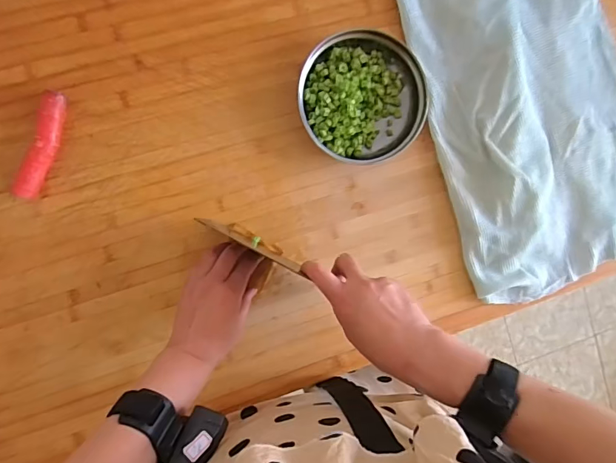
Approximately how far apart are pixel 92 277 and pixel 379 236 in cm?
36.1

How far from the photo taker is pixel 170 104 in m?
0.523

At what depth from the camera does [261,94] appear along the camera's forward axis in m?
0.538

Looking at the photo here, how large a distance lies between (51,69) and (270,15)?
0.263 meters

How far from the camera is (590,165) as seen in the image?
1.939 feet

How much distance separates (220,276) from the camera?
0.475m

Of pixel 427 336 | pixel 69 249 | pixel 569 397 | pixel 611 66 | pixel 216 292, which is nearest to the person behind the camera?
pixel 569 397

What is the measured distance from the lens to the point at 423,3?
0.550m

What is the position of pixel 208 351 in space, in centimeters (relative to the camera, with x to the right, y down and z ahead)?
(-10.3, 12.4, 44.7)

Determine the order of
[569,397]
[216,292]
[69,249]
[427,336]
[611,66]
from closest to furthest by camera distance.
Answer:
[569,397] < [427,336] < [216,292] < [69,249] < [611,66]

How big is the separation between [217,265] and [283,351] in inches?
6.45

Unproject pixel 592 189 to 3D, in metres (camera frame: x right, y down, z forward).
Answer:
(0.395, -0.059, 0.592)

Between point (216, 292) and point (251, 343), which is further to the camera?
point (251, 343)

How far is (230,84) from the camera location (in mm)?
532

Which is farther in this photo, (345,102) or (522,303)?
(522,303)

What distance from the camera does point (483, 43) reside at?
548 millimetres

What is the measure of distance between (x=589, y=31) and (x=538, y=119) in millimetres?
143

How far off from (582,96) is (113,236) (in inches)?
25.11

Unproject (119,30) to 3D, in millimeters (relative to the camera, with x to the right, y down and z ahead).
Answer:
(-219, -234, 510)

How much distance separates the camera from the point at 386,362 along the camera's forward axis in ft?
1.282

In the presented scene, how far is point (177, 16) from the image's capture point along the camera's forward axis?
20.35 inches

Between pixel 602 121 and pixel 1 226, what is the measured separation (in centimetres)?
78.2

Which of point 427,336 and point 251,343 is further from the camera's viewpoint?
point 251,343
